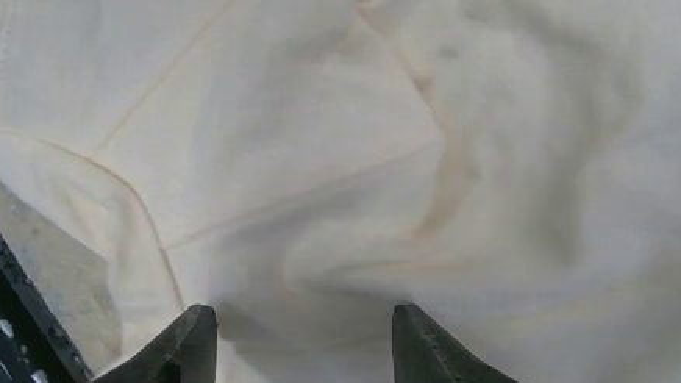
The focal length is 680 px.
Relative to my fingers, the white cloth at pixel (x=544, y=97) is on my right.
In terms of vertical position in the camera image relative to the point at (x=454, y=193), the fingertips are further down.
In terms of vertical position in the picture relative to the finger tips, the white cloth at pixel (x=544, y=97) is further up.
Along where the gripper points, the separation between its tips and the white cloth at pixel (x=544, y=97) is 2.6 centimetres.
